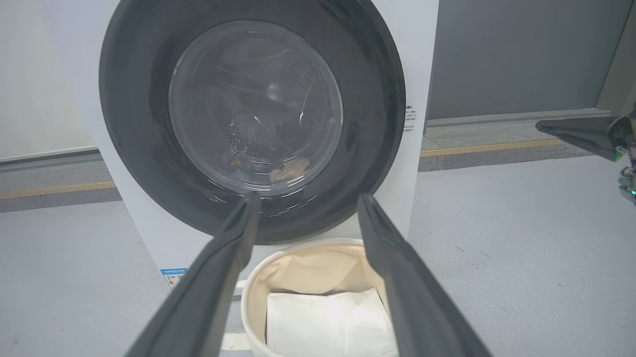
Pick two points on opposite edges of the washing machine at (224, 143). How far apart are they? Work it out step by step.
True span: about 61.3 cm
Endpoints: (97, 143), (420, 143)
Span in the image = 420 - 97 = 323 px
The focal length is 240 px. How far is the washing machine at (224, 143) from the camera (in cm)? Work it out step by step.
Distance = focal length * true span / span in the image = 240 * 61.3 / 323 = 45.5 cm
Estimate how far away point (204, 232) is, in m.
0.506
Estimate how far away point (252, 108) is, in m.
0.481
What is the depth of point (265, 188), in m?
0.536
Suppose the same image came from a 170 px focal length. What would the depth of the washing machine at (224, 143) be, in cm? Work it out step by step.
Distance = focal length * true span / span in the image = 170 * 61.3 / 323 = 32.3 cm
